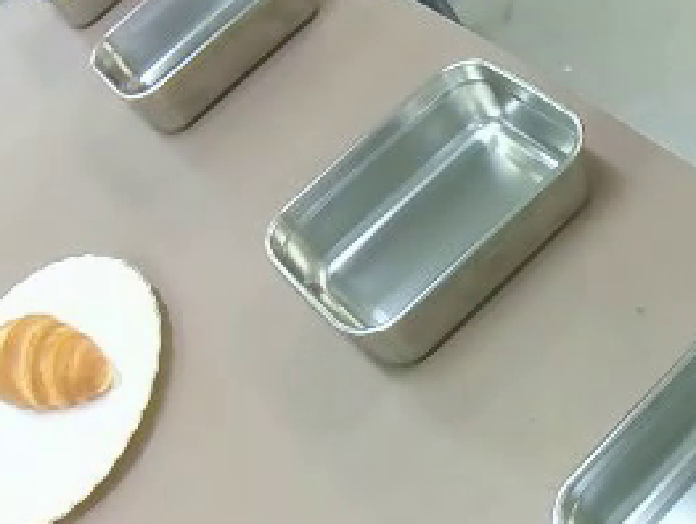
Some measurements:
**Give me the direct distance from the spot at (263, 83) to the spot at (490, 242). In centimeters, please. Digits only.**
32.0

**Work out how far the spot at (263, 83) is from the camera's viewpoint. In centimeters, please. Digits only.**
77.4

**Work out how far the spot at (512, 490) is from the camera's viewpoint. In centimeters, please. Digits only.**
48.7

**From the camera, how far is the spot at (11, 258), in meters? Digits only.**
0.800

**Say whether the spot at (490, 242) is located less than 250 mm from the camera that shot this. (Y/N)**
N

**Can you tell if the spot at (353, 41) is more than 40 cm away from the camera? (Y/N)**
Y

